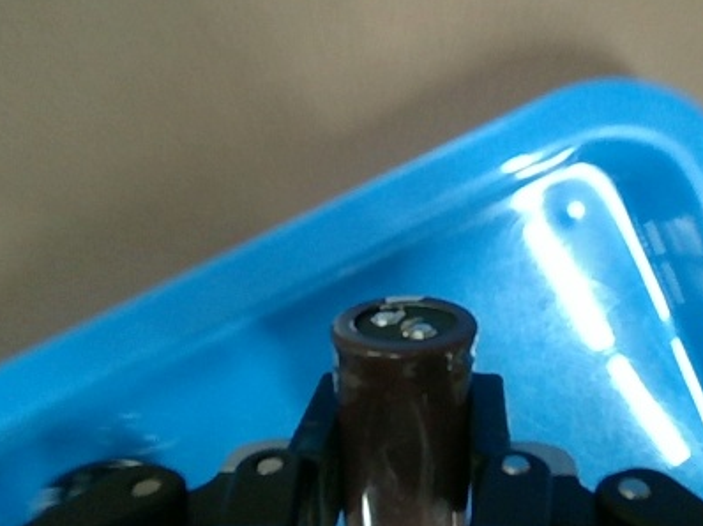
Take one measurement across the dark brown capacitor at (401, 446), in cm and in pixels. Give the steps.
Physical size ≈ 2.4 cm
Endpoints: (341, 446), (467, 446)
Size in pixels = 467 - 341 = 126 px
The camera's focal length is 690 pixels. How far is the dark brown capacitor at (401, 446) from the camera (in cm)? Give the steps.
Distance = focal length * physical size / size in pixels = 690 * 2.4 / 126 = 13.1 cm
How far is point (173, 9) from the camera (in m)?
0.18
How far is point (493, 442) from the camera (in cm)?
13.0
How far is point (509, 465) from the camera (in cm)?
11.9
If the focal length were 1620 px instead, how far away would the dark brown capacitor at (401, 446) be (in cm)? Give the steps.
Distance = focal length * physical size / size in pixels = 1620 * 2.4 / 126 = 30.9 cm
